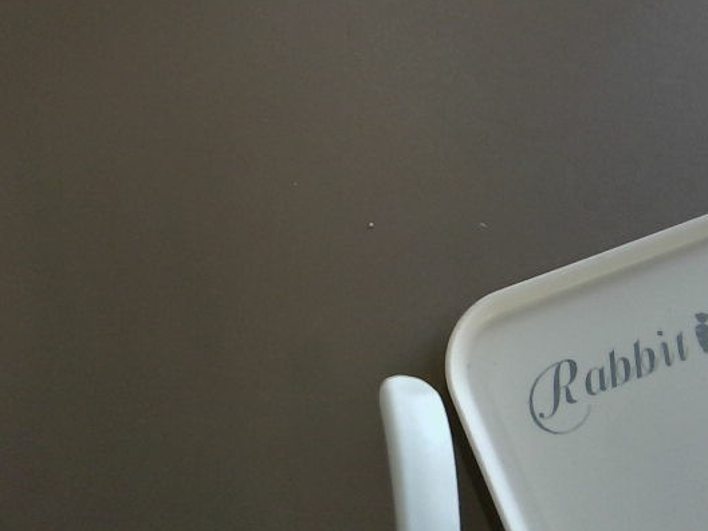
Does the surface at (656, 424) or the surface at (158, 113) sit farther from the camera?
surface at (158, 113)
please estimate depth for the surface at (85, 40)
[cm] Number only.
34
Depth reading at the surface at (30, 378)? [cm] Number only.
28
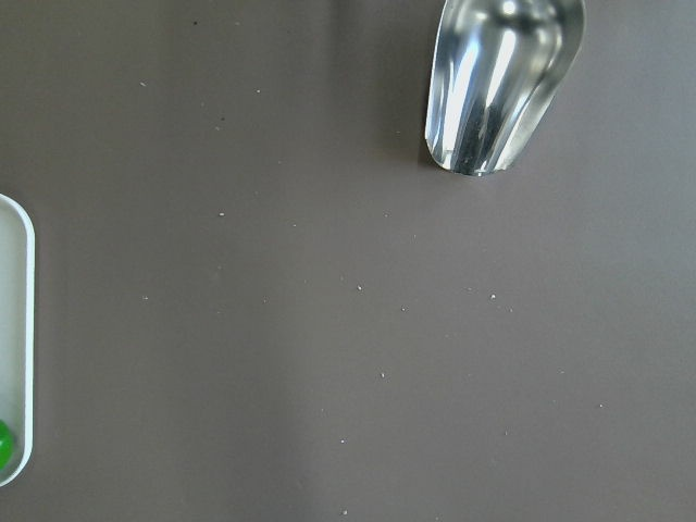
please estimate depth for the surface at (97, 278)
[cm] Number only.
38
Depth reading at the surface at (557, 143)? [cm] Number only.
38
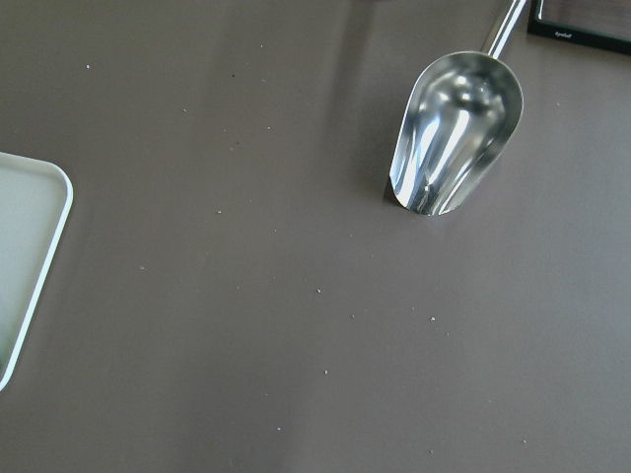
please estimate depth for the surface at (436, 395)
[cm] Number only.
39
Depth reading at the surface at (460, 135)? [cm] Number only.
42
